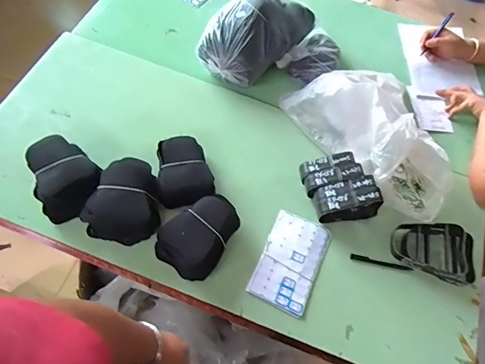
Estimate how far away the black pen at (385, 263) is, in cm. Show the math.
Edge pixels: (350, 256), (412, 269)
True size across the view ≈ 14.2 cm
Size in the image = sqrt((412 - 350)^2 + (269 - 256)^2) = 63 px
Focal length ≈ 370 px
Distance = focal length * true size / size in the image = 370 * 14.2 / 63 = 83.4 cm
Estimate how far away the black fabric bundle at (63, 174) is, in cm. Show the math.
Edge pixels: (28, 147), (84, 204)
True size across the view ≈ 16.5 cm
Size in the image = sqrt((84 - 28)^2 + (204 - 147)^2) = 80 px
Distance = focal length * true size / size in the image = 370 * 16.5 / 80 = 76.3 cm
